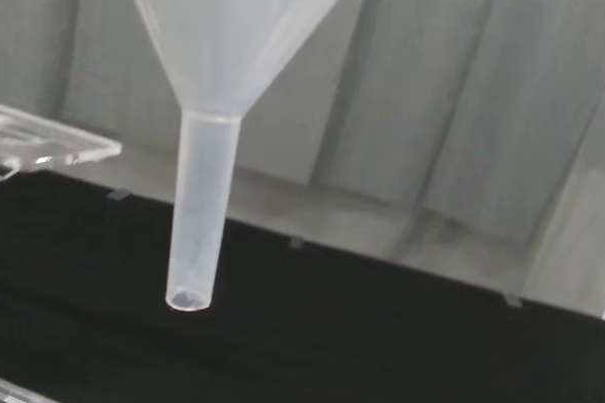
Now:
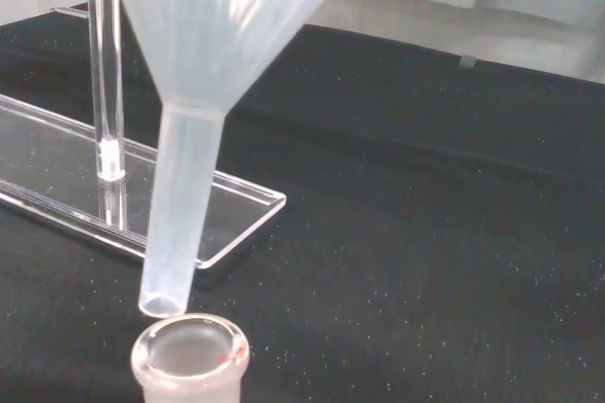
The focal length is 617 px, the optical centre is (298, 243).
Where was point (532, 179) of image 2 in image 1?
[337, 380]
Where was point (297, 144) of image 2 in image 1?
[114, 344]
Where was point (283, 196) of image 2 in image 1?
out of view
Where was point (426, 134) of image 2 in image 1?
[246, 327]
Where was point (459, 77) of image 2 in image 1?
[286, 259]
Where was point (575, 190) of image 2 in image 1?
[374, 392]
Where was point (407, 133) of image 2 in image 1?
[229, 326]
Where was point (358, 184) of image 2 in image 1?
[170, 394]
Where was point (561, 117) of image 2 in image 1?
[371, 306]
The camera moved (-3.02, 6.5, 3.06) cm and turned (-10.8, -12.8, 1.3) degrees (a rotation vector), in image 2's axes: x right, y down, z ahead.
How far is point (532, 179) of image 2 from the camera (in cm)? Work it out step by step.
In image 1: (337, 380)
Lens distortion: small
Corrected for the turn = (337, 380) rotated by (10.8, 12.8, -1.3) degrees = (479, 262)
Shift in y = 262 - 179 = 83 px
Pixels from centre = 262 - 243 = 19 px
Depth = (focal length · move down - pixels from centre · move ahead) / shift = (617 · 6.5 - 19 · 3.06) / 83 = (4010.5 - 58.14) / 83 = 3952.36 / 83 = 47.6 cm
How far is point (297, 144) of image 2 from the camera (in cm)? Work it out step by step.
In image 1: (114, 344)
Lens distortion: small
Corrected for the turn = (114, 344) rotated by (10.8, 12.8, -1.3) degrees = (260, 227)
Shift in y = 227 - 144 = 83 px
Pixels from centre = 227 - 243 = -16 px
Depth = (focal length · move down - pixels from centre · move ahead) / shift = (617 · 6.5 - (-16) · 3.06) / 83 = (4010.5 - (-48.96)) / 83 = 4059.46 / 83 = 48.9 cm
